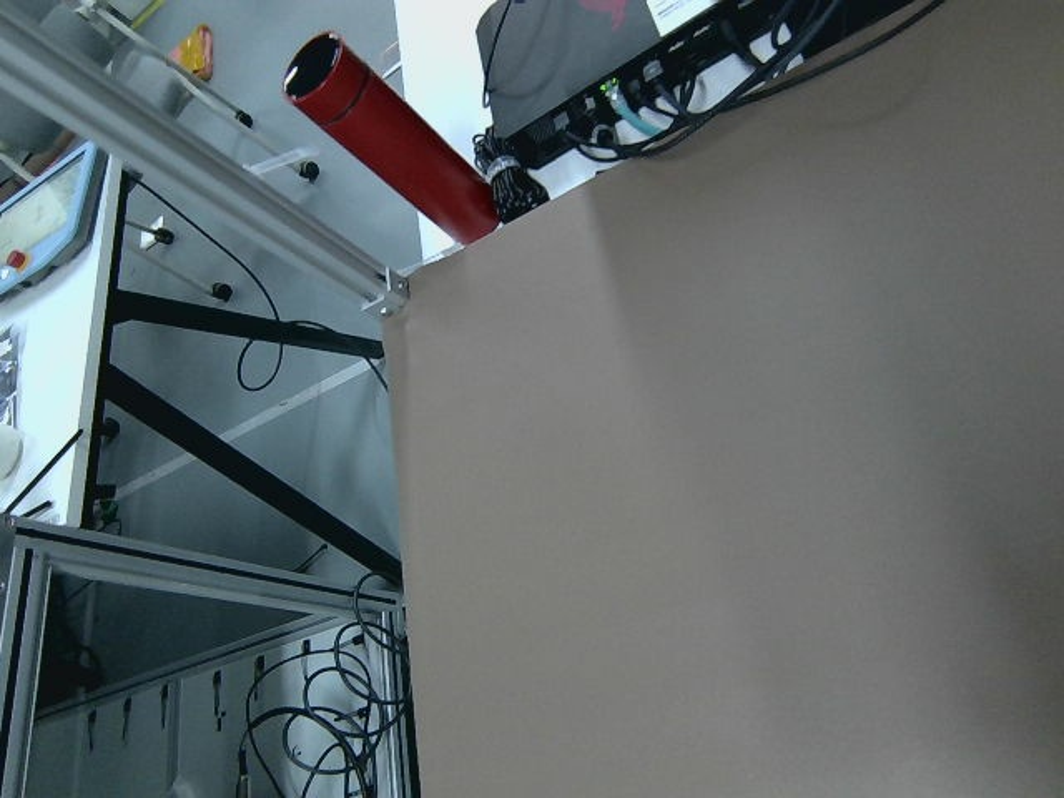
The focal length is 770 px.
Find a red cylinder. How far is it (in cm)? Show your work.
Pixel: (391, 143)
Edge pixels: (298, 52), (483, 235)
Span in pixels = √((483 - 298)² + (235 - 52)²) = 260 px
Physical span ≈ 19.6 cm
Depth = focal length · physical span / span in pixels = 770 · 19.6 / 260 = 58.0 cm
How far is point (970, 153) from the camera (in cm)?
47.1
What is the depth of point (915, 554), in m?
0.41
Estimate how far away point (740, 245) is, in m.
0.53
